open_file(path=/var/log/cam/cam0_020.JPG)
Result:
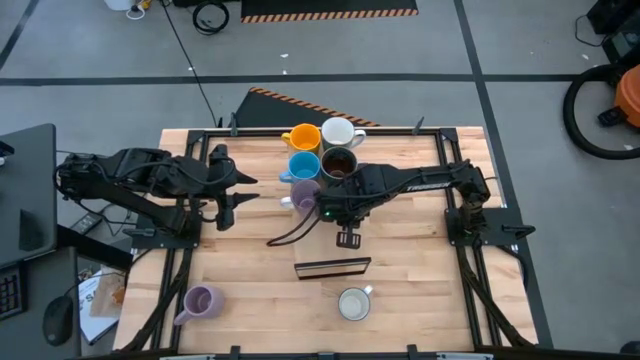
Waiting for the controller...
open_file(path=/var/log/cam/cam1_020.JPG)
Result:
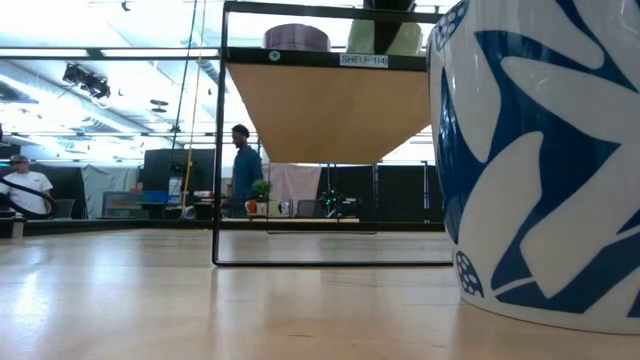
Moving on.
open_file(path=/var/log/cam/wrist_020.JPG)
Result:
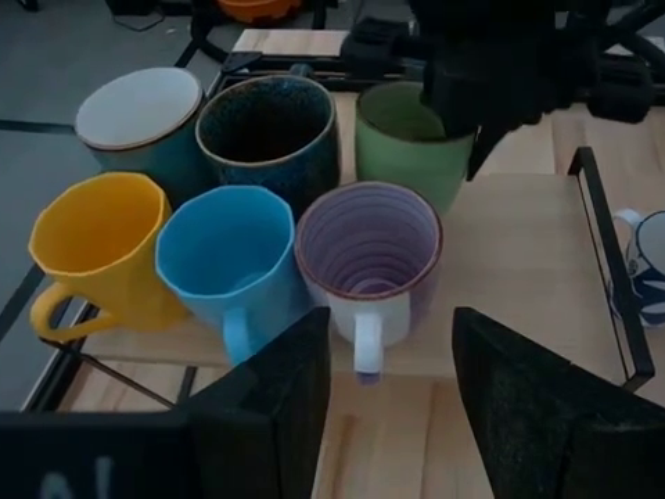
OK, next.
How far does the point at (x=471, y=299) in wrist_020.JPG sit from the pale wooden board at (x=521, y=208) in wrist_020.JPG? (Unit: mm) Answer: roughly 104 millimetres
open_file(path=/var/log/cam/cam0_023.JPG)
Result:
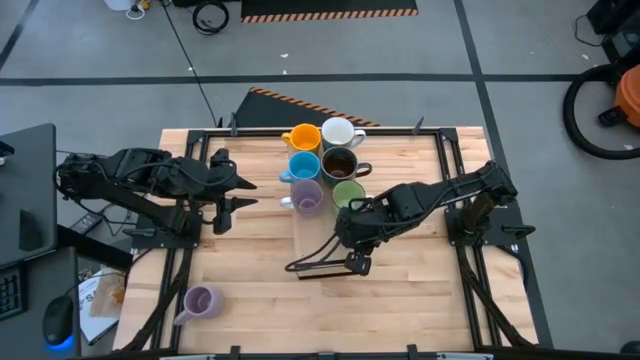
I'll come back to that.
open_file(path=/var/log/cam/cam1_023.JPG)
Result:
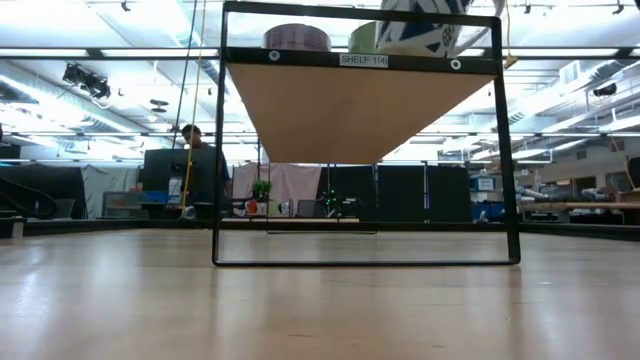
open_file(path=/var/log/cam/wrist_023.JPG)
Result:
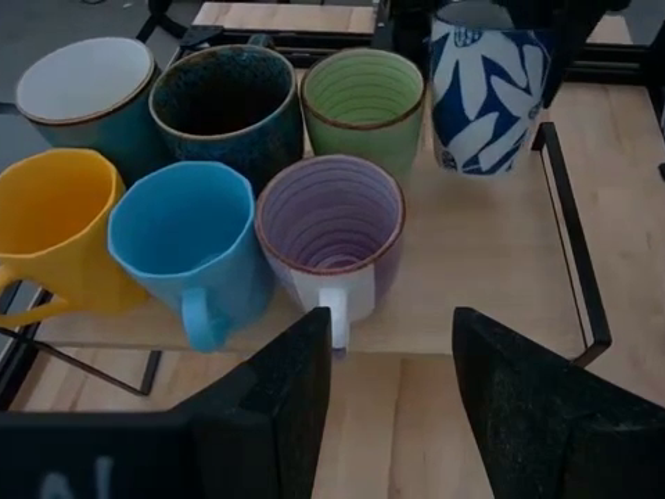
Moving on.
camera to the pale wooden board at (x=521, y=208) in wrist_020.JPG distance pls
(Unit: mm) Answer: roughly 383 millimetres
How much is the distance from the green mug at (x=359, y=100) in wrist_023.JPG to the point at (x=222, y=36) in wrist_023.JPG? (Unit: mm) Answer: roughly 527 millimetres
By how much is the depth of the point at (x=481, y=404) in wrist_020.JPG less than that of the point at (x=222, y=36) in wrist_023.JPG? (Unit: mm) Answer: 680 millimetres
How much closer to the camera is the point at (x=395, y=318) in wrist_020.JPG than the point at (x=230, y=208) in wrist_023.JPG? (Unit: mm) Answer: 58 millimetres
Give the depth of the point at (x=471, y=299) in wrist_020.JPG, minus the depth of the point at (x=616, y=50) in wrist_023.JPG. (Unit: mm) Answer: -319 millimetres
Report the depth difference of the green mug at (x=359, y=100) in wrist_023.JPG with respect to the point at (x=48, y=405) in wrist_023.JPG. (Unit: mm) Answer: roughly -118 millimetres
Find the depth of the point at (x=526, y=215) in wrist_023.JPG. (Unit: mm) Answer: roughly 365 millimetres
